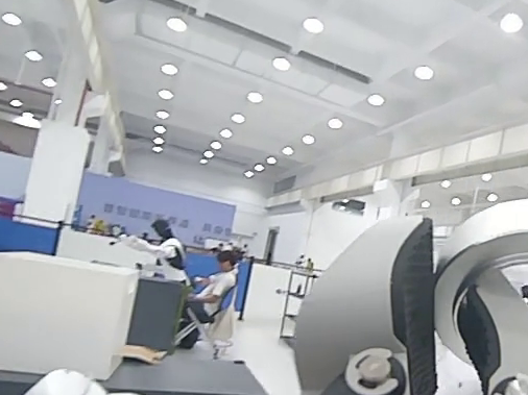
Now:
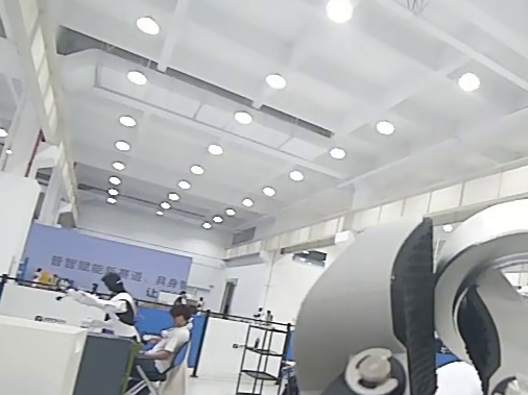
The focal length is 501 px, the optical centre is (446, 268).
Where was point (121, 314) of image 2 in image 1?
[171, 259]
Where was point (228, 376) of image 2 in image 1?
[272, 320]
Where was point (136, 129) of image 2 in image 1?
[177, 77]
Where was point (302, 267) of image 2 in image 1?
[341, 215]
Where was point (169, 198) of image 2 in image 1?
[212, 147]
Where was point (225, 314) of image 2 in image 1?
[269, 260]
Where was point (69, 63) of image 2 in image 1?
[111, 10]
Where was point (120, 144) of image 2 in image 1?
[163, 92]
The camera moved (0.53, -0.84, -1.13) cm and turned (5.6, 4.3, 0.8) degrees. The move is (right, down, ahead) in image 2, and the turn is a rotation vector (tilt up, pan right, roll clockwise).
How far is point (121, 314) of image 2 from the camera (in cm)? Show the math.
Match in image 1: (171, 259)
Lens distortion: too large to triangulate
Estimated depth ≈ 437.5 cm
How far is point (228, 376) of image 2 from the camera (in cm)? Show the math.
Match in image 1: (272, 320)
Lens distortion: small
With the camera's turn undone = (272, 320) rotated by (-5.6, -4.3, -0.8) degrees = (227, 375)
Disparity in x = 227 − 228 = -1 px, too small to triangulate
Estimated depth ≈ 622.9 cm
